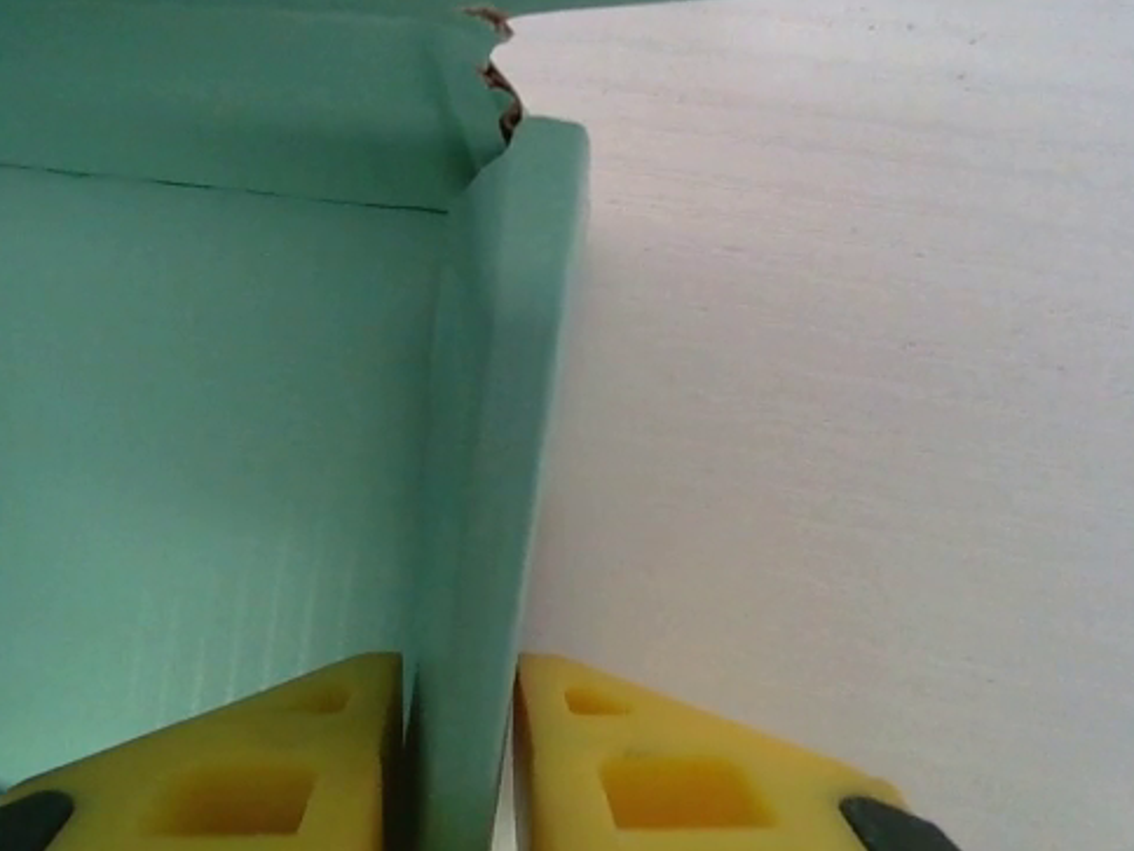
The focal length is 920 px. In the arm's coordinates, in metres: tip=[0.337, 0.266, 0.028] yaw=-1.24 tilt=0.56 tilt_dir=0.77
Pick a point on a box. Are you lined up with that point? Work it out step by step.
Box: pixel (141, 237)
Going straight down, the gripper lands at: (470, 692)
Offset right in the picture ≈ -0.043 m
Offset up in the picture ≈ 0.050 m
Picture right, in the arm's axes = (cos(yaw), sin(yaw)) = (cos(-1.24), sin(-1.24)) = (0.325, -0.946)
Picture up, in the arm's axes = (-sin(yaw), cos(yaw)) = (0.946, 0.325)
Move = offset right × picture right + offset up × picture up = -0.043 × (0.325, -0.946) + 0.050 × (0.946, 0.325) = (0.033, 0.057) m
Goal = tip + move = (0.337, 0.266) + (0.033, 0.057) = (0.370, 0.323) m
Length of the move = √(0.033² + 0.057²) = 0.066 m
Lined up (within 0.02 m)? 0.066 ≥ 0.02, so no
